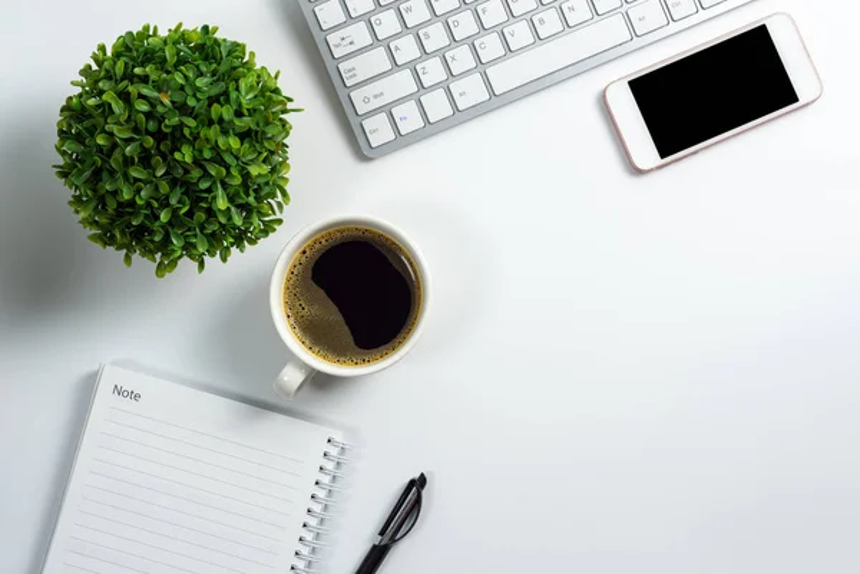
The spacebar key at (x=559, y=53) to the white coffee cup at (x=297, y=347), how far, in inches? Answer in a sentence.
That's roughly 9.9 in.

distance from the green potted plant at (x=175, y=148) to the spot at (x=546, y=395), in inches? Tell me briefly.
Roughly 11.4 in in a straight line.

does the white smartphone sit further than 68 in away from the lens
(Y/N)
N

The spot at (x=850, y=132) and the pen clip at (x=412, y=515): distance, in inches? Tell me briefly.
Roughly 14.9 in in a straight line.

